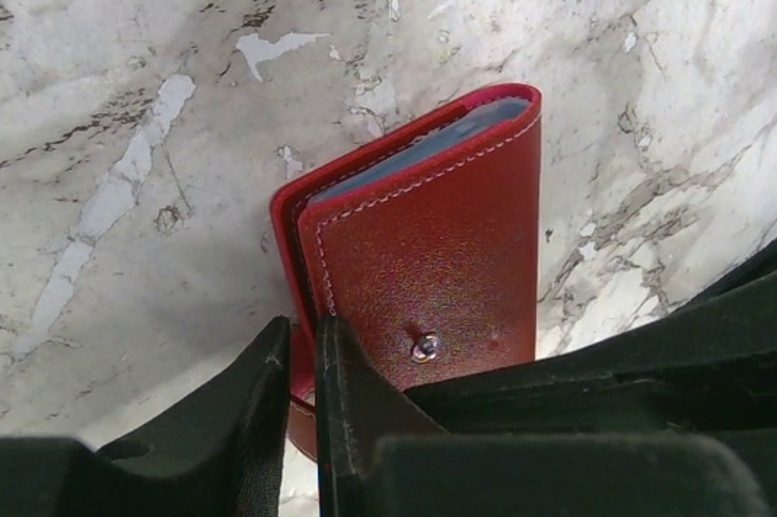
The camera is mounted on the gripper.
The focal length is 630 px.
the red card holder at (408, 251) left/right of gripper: right
